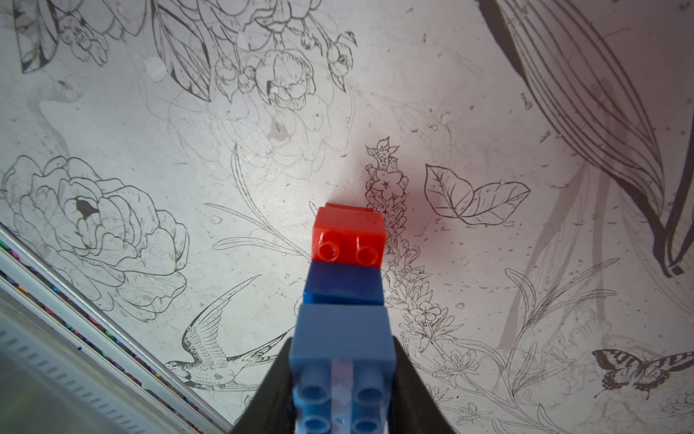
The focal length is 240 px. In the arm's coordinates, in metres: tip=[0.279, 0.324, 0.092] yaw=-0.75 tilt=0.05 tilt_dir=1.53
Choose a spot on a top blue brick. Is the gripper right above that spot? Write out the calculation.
Top blue brick: pixel (343, 337)
Spot straight below the gripper: (342, 352)
Error right in the picture ≈ 0.001 m
Error up in the picture ≈ 0.020 m
Picture right, in the arm's axes = (cos(yaw), sin(yaw)) = (cos(-0.75), sin(-0.75)) = (0.732, -0.682)
Picture up, in the arm's axes = (-sin(yaw), cos(yaw)) = (0.682, 0.732)
Move = error right × picture right + error up × picture up = 0.001 × (0.732, -0.682) + 0.020 × (0.682, 0.732) = (0.014, 0.014) m
Target = tip + move = (0.279, 0.324) + (0.014, 0.014) = (0.293, 0.338) m
Length of the move = √(0.014² + 0.014²) = 0.01980 m
Lined up (within 0.02 m)? 0.01980 < 0.02, so yes
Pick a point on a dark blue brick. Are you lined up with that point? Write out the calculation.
Dark blue brick: pixel (343, 288)
Spot straight below the gripper: (342, 352)
Error right in the picture ≈ 0.000 m
Error up in the picture ≈ 0.021 m
Picture right, in the arm's axes = (cos(yaw), sin(yaw)) = (cos(-0.75), sin(-0.75)) = (0.732, -0.682)
Picture up, in the arm's axes = (-sin(yaw), cos(yaw)) = (0.682, 0.732)
Move = error right × picture right + error up × picture up = 0.000 × (0.732, -0.682) + 0.021 × (0.682, 0.732) = (0.014, 0.015) m
Target = tip + move = (0.279, 0.324) + (0.014, 0.015) = (0.293, 0.339) m
Length of the move = √(0.014² + 0.015²) = 0.021 m
Lined up (within 0.02 m)? 0.021 ≥ 0.02, so no
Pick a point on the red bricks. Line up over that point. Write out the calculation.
Red bricks: pixel (350, 233)
Spot straight below the gripper: (342, 352)
Error right in the picture ≈ 0.002 m
Error up in the picture ≈ 0.035 m
Picture right, in the arm's axes = (cos(yaw), sin(yaw)) = (cos(-0.75), sin(-0.75)) = (0.732, -0.682)
Picture up, in the arm's axes = (-sin(yaw), cos(yaw)) = (0.682, 0.732)
Move = error right × picture right + error up × picture up = 0.002 × (0.732, -0.682) + 0.035 × (0.682, 0.732) = (0.025, 0.024) m
Target = tip + move = (0.279, 0.324) + (0.025, 0.024) = (0.304, 0.348) m
Length of the move = √(0.025² + 0.024²) = 0.035 m
Lined up before the move (within 0.02 m)? 0.035 ≥ 0.02, so no
